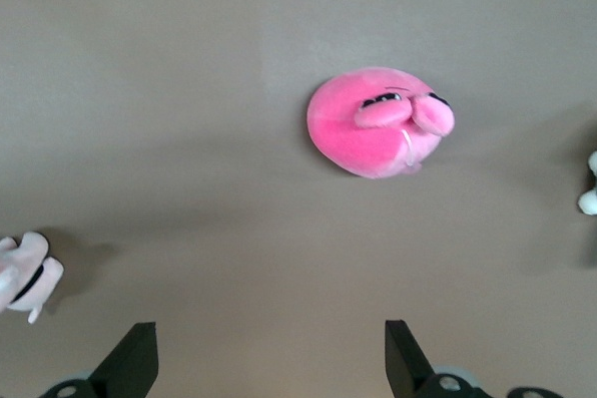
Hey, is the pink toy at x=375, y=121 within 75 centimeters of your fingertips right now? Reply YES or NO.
YES
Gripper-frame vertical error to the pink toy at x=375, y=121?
up: 10.0 centimeters
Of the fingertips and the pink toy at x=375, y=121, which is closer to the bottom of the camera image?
the fingertips
